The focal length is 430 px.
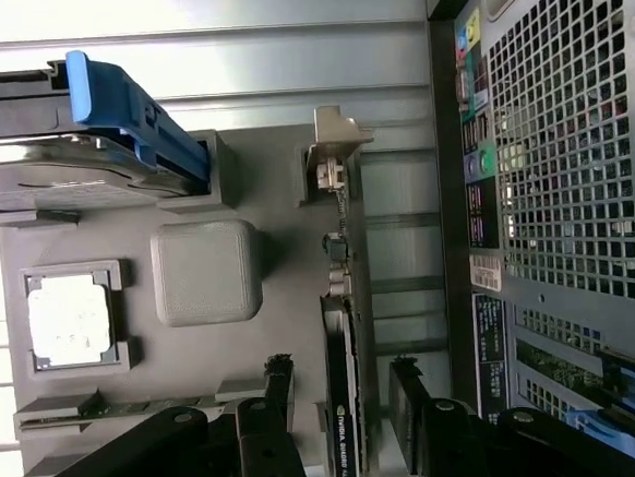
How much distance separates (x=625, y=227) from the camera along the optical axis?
0.130 meters

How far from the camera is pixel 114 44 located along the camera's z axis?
261mm

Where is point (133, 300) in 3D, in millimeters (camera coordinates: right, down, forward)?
(-109, 37, 254)

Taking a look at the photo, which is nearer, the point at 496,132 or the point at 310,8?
the point at 496,132

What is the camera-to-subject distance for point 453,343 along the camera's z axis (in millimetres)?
253

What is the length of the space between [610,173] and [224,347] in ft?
0.694

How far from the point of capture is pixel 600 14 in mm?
135

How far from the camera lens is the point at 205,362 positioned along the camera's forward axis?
0.257 metres

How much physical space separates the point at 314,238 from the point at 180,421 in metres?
0.172

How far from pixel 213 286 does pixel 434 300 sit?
7.24 inches

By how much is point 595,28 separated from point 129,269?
247 mm

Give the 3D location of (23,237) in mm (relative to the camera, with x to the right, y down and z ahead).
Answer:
(-174, -1, 252)

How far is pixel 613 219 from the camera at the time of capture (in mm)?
134

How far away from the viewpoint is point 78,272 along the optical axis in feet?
0.794

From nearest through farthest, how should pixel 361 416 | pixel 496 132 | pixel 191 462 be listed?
1. pixel 191 462
2. pixel 361 416
3. pixel 496 132

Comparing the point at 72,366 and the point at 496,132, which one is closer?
the point at 496,132

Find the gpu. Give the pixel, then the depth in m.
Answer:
[342, 371], 0.186 m

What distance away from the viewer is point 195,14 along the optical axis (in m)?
0.262
